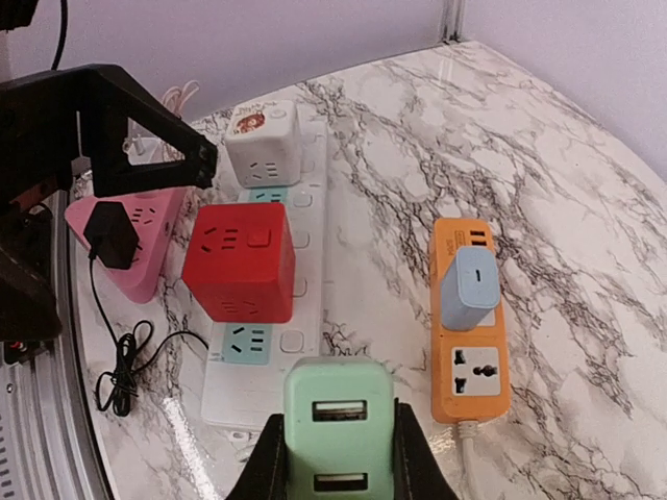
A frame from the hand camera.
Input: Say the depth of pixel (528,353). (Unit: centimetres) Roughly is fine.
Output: 24 centimetres
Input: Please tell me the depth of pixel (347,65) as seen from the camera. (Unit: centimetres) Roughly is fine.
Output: 58 centimetres
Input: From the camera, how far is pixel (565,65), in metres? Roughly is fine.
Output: 0.43 metres
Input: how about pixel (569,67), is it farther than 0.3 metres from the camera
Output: yep
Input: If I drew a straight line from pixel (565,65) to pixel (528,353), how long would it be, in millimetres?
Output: 469 millimetres
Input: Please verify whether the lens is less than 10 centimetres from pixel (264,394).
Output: nope
